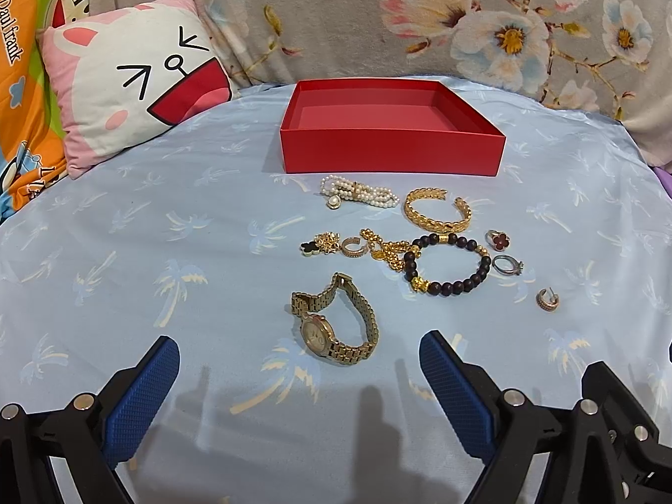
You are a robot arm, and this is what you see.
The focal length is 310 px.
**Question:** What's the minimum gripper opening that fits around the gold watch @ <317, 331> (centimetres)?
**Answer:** 4.1 centimetres

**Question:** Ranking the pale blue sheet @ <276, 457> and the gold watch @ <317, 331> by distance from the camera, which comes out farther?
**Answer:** The gold watch

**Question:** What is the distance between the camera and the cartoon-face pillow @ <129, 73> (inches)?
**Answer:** 15.8 inches

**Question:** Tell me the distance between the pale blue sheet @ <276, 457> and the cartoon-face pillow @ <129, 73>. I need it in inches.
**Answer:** 21.9 inches

